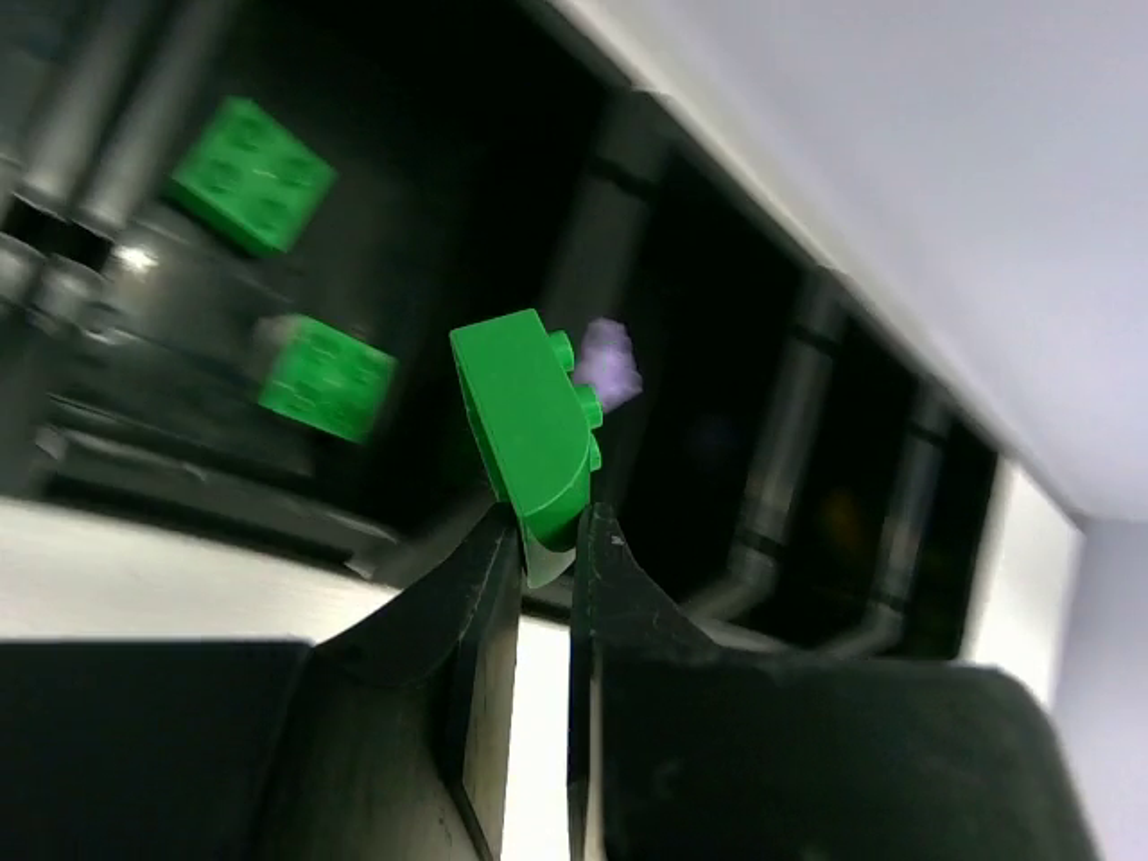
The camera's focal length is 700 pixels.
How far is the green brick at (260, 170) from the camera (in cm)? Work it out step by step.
True size: about 3.6 cm
Edge pixels: (217, 230), (288, 132)
Size in the image = sqrt((288 - 217)^2 + (230 - 132)^2) = 121 px
Depth = focal length * true size / size in the image = 700 * 3.6 / 121 = 20.8 cm
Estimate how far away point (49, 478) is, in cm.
16.7
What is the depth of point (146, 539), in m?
0.213
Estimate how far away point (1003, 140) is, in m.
0.347
